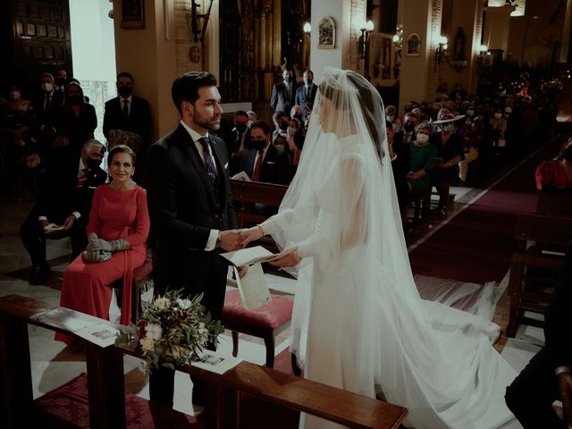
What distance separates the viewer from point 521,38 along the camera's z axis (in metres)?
29.8

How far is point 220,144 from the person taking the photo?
3.20m

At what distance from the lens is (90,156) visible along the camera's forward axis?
5125mm

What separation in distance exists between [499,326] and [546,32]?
2924 centimetres

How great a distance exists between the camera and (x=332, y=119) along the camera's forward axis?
271 centimetres

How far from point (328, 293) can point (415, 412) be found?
0.80 m

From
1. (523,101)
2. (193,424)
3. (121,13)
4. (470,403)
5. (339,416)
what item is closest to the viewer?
(339,416)

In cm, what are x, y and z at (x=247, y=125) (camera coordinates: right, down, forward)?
(-51, -116, 762)

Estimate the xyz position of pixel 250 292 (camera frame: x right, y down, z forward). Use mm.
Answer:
(-164, 364, 2713)

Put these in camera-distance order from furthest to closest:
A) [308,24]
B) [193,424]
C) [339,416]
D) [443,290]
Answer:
1. [308,24]
2. [443,290]
3. [193,424]
4. [339,416]

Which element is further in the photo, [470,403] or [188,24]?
[188,24]

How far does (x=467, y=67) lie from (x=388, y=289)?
1960cm

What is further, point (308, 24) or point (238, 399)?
point (308, 24)

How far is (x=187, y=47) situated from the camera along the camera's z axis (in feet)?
24.6

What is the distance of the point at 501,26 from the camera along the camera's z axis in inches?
1025

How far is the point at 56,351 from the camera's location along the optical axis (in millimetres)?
4016

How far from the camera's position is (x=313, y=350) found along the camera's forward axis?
2.73 metres

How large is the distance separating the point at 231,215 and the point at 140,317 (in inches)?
42.9

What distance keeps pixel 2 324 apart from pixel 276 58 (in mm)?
12939

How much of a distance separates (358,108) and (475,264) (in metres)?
3.81

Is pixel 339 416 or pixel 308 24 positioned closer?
pixel 339 416

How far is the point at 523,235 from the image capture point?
13.9 feet

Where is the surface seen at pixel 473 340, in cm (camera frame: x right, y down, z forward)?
(124, 83, 386)
